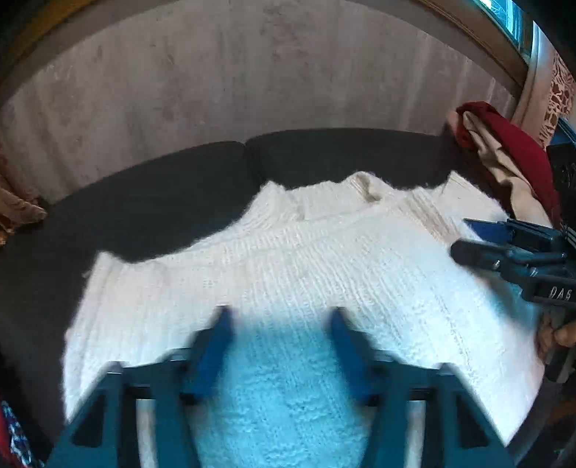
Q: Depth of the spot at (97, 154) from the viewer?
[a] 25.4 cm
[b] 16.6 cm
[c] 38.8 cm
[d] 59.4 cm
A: a
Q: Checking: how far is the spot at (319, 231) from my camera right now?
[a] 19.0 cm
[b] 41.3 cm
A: a
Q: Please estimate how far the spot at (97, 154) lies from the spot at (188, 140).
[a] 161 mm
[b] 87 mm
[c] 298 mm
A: a
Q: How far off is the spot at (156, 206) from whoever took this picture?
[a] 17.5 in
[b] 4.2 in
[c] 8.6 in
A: c
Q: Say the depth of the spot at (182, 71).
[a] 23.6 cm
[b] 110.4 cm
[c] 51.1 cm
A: a
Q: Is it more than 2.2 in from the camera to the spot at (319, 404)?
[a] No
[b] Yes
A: b
